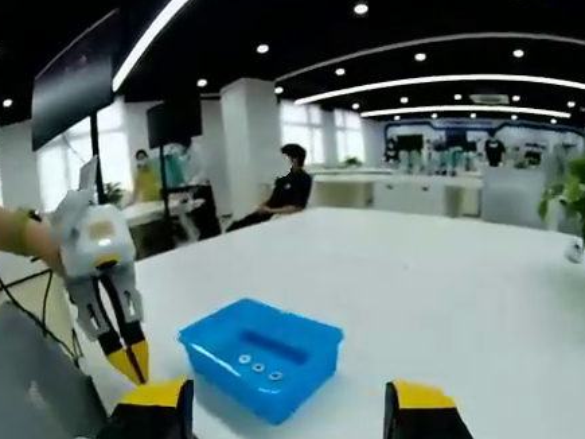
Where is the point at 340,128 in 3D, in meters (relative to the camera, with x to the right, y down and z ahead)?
(1.020, -1.929, 5.737)

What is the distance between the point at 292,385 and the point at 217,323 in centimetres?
16.2

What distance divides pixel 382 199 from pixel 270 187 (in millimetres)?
1971

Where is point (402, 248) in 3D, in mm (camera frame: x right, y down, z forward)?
(292, 73, 709)

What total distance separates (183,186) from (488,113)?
5.596m

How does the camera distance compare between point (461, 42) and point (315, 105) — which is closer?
point (461, 42)

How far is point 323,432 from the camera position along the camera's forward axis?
208 mm

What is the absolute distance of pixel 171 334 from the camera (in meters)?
0.389

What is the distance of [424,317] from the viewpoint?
1.257 ft

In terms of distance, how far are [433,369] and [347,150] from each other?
230.06 inches

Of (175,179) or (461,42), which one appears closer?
(175,179)

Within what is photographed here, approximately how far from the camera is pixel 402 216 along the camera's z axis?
108.4 cm

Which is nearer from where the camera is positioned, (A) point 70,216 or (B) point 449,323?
(A) point 70,216

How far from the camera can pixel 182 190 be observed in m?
1.938

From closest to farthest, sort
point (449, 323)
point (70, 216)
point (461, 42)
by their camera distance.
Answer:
point (70, 216)
point (449, 323)
point (461, 42)

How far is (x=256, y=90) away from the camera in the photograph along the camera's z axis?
13.401 ft

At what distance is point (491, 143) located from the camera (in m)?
4.256

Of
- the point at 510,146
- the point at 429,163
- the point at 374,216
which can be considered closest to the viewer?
the point at 374,216

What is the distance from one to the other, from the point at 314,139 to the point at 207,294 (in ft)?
18.034

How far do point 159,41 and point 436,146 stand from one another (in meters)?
5.116

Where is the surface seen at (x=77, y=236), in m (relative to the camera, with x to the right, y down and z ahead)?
(-0.185, 0.010, 0.193)

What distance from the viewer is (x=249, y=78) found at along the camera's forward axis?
13.074 feet

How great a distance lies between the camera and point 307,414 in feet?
0.766
